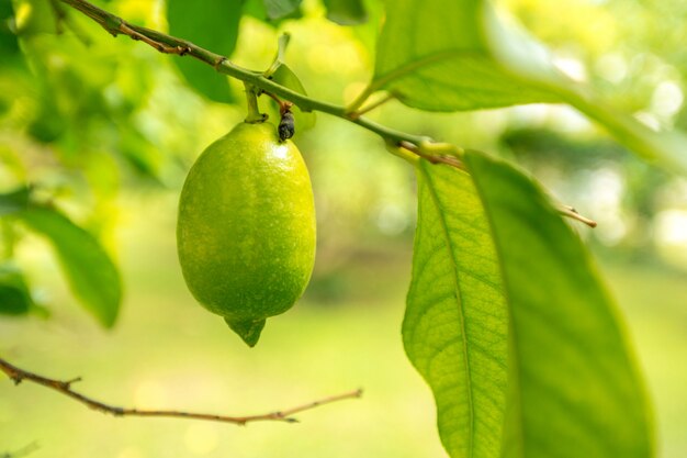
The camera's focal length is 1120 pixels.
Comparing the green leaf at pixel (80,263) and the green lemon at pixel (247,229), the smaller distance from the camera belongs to the green lemon.
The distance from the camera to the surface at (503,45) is 269 millimetres.
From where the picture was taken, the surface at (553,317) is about 292 millimetres away.
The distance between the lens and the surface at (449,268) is 394 millimetres.
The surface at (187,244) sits 383 millimetres from the camera.
